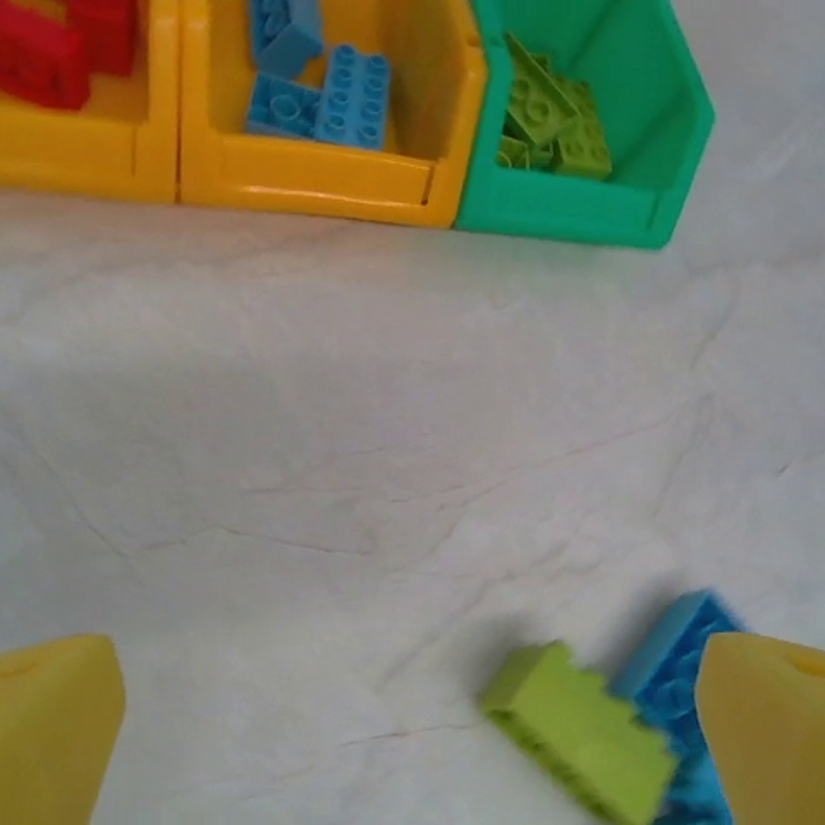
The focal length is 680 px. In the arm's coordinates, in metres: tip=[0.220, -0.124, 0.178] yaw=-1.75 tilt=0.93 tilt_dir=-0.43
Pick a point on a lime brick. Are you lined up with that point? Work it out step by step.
Lime brick: pixel (578, 738)
Spot straight below the gripper: (260, 707)
Gap right in the image ≈ 0.108 m
Gap up in the image ≈ -0.011 m
Image right, in the arm's axes = (cos(yaw), sin(yaw)) = (cos(-1.75), sin(-1.75)) = (-0.178, -0.984)
Image up, in the arm's axes = (-sin(yaw), cos(yaw)) = (0.984, -0.178)
Move = gap right × image right + gap up × image up = 0.108 × (-0.178, -0.984) + (-0.011) × (0.984, -0.178) = (-0.030, -0.104) m
Goal = tip + move = (0.220, -0.124) + (-0.030, -0.104) = (0.190, -0.228) m
Distance to move = √((-0.030)² + (-0.104)²) = 0.108 m
Lined up (within 0.02 m)? 0.108 ≥ 0.02, so no
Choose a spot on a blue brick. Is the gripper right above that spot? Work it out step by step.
Blue brick: pixel (672, 660)
Spot straight below the gripper: (260, 707)
Gap right in the image ≈ 0.163 m
Gap up in the image ≈ 0.017 m
Image right, in the arm's axes = (cos(yaw), sin(yaw)) = (cos(-1.75), sin(-1.75)) = (-0.178, -0.984)
Image up, in the arm's axes = (-sin(yaw), cos(yaw)) = (0.984, -0.178)
Move = gap right × image right + gap up × image up = 0.163 × (-0.178, -0.984) + 0.017 × (0.984, -0.178) = (-0.012, -0.163) m
Goal = tip + move = (0.220, -0.124) + (-0.012, -0.163) = (0.208, -0.287) m
Distance to move = √((-0.012)² + (-0.163)²) = 0.163 m
Lined up (within 0.02 m)? 0.163 ≥ 0.02, so no
